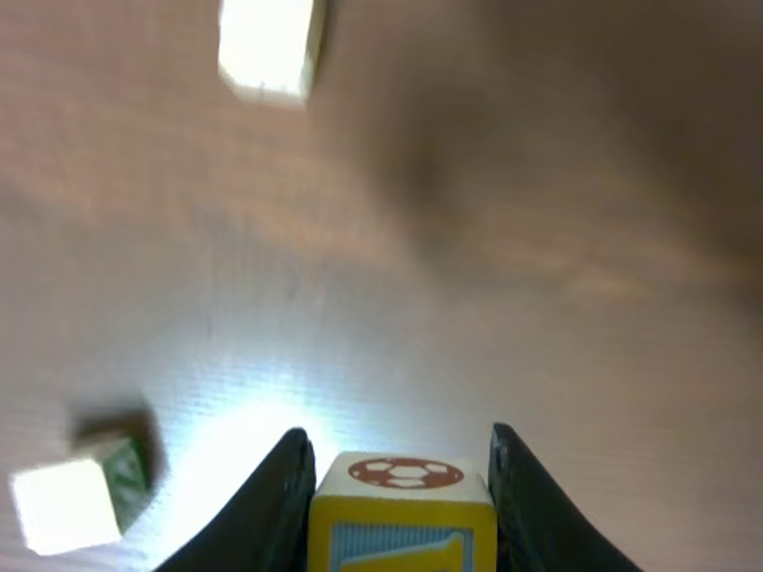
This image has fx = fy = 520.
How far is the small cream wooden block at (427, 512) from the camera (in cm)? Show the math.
True span ≈ 2.7 cm
Edge pixels: (310, 512), (495, 512)
Span in the image = 495 - 310 = 185 px
Distance = focal length · true span / span in the image = 520 · 2.7 / 185 = 7.6 cm
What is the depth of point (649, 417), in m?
0.224
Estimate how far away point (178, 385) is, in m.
0.216
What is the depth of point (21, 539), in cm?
21.6
